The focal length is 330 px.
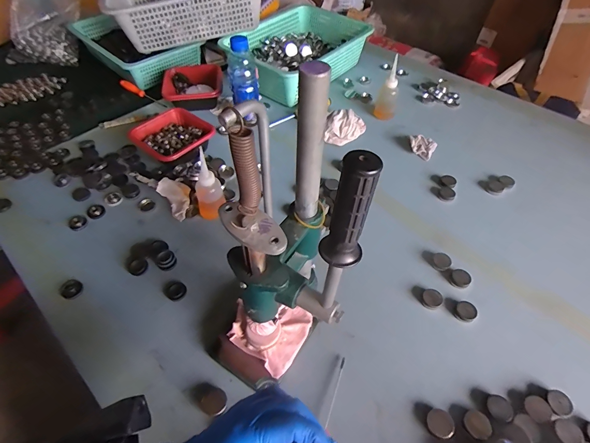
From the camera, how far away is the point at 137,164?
77.8 cm

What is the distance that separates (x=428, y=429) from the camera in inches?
17.39

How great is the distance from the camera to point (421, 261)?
598mm

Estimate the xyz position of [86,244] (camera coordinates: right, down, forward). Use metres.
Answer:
(-0.398, 0.044, 0.630)

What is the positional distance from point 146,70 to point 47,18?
43.0cm

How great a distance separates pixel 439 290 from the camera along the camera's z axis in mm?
569

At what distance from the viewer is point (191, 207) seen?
68.2cm

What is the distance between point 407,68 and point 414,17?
4.835 feet

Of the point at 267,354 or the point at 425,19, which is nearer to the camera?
the point at 267,354

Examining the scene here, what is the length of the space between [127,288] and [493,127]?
94.9cm

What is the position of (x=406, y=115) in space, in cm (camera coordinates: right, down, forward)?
(30.6, -29.3, 90.8)

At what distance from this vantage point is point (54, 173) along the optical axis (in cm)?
75.1

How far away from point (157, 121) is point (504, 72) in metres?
1.765

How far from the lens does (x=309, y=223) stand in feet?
1.327

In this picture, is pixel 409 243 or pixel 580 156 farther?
pixel 580 156

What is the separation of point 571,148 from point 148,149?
102.9cm

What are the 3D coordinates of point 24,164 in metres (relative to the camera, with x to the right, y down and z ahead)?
(-0.634, -0.134, 0.773)

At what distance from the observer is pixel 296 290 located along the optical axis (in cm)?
36.9

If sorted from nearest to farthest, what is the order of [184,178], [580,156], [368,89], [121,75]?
[184,178] → [580,156] → [121,75] → [368,89]

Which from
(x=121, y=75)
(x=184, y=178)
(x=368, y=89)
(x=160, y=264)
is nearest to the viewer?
(x=160, y=264)

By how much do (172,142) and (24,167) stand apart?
1.167ft

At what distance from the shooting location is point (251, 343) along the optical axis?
18.54 inches
